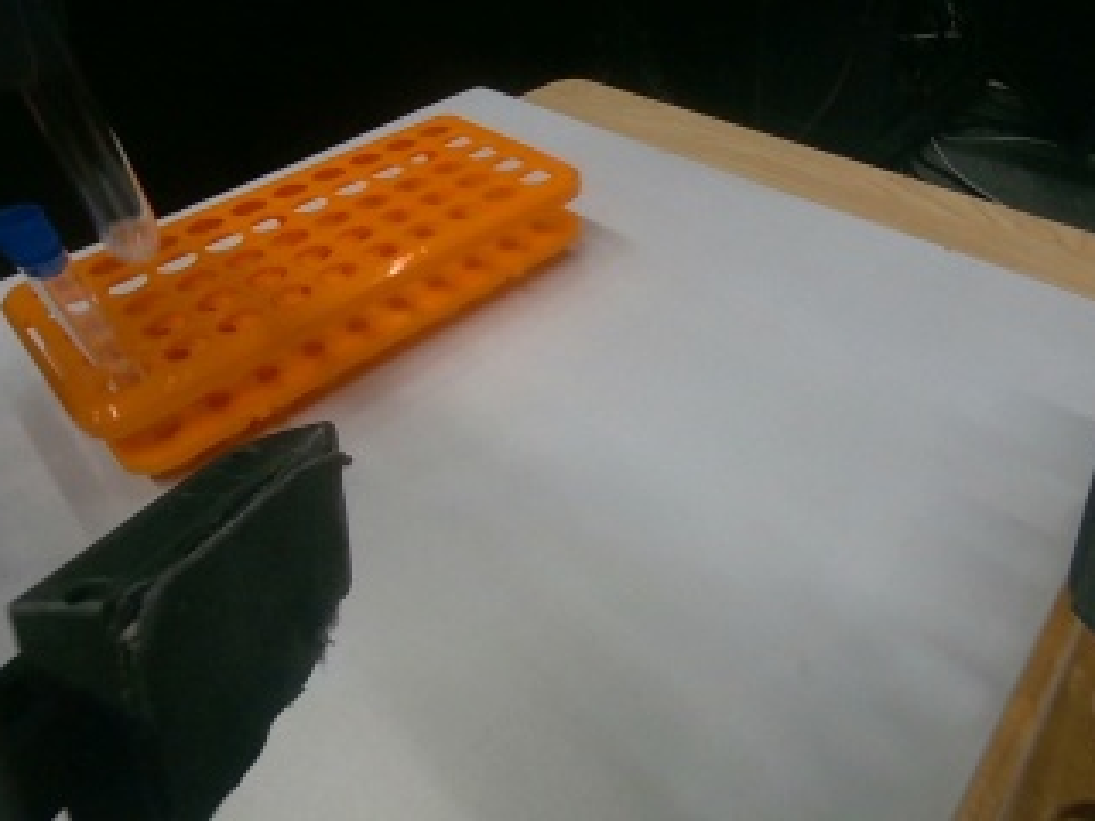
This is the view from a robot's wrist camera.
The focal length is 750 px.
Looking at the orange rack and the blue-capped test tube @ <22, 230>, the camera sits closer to the blue-capped test tube.
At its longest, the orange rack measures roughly 236 millimeters.
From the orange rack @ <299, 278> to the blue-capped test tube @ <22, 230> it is 102 millimeters.
